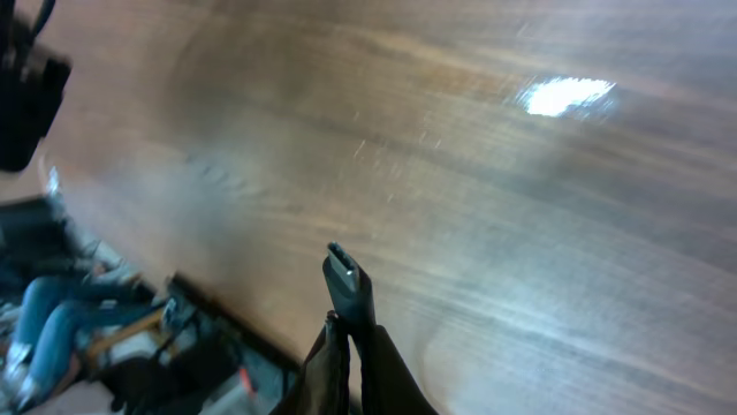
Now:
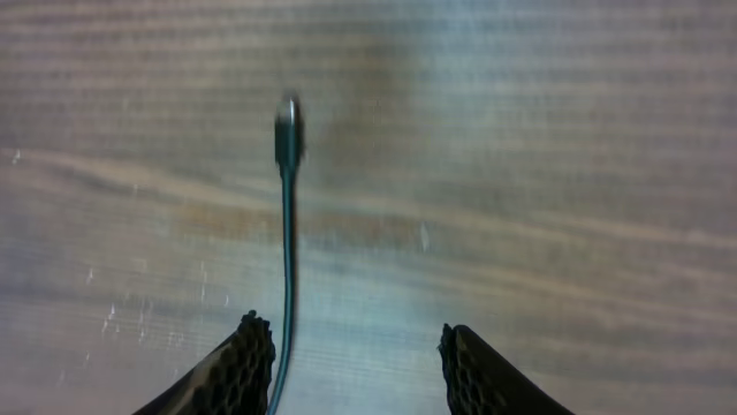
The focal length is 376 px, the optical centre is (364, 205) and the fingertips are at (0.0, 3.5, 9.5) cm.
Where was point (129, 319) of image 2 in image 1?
[371, 151]
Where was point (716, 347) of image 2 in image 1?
out of view
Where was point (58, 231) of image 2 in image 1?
[347, 82]
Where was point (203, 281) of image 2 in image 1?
[425, 127]
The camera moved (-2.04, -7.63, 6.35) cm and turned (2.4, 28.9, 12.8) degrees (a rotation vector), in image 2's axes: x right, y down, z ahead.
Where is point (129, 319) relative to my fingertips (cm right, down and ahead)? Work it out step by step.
Match in image 1: (371, 151)
Lens distortion: small
Without the rotation = (371, 151) rotated by (-2.4, -28.9, -12.8) degrees = (155, 184)
Parallax in y = 184 - 319 = -135 px
Pixels from centre = 184 - 205 = -21 px
Depth = (focal length · move down - pixels from centre · move ahead) / parallax = (376 · (-7.63) - (-21) · 6.35) / (-135) = (-2868.88 - (-133.35)) / (-135) = -2735.53 / (-135) = 20.3 cm
Right of the camera ≈ -12.9 cm
Down from the camera ≈ 6.2 cm
Offset = (right, down, depth) - fingertips = (-12.9, 6.2, 20.3) - (0.0, 3.5, 9.5) = (-12.9, 2.7, 10.8) cm
Between the fingers? no
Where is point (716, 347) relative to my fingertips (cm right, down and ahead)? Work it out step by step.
Match in image 1: out of view, so can't triangulate
Depth ≈ 19.1 cm
Right of the camera ≈ 18.1 cm
Down from the camera ≈ 7.3 cm
Offset = (right, down, depth) - fingertips = (18.1, 7.3, 19.1) - (0.0, 3.5, 9.5) = (18.1, 3.8, 9.6) cm
Between the fingers? no
